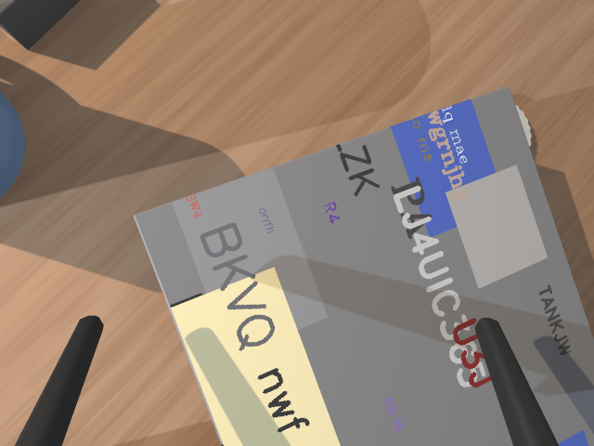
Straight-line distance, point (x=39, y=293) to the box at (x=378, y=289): 167 mm.
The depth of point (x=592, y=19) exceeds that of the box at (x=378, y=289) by 118 mm.
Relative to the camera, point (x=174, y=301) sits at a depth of 146 mm.
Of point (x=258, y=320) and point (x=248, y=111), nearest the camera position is point (x=258, y=320).
